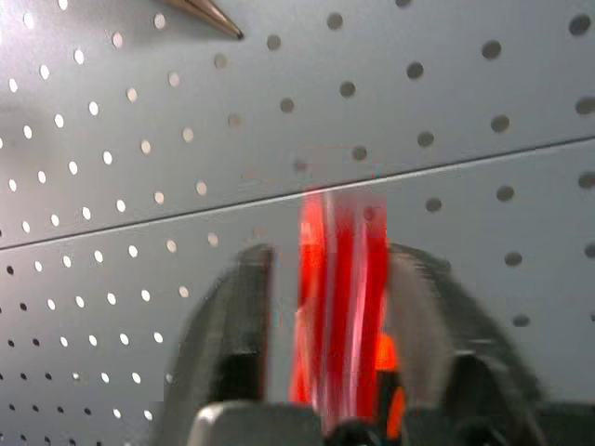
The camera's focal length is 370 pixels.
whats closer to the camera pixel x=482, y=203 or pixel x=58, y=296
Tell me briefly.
Going with pixel x=482, y=203.
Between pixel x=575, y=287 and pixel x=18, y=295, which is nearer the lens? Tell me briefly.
Pixel x=575, y=287, it seems.
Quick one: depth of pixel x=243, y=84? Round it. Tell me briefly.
Approximately 17 centimeters.
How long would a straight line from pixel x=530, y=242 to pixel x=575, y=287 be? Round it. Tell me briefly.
Close to 3 centimeters.
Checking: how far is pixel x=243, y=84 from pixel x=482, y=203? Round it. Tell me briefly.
12 centimeters or so.
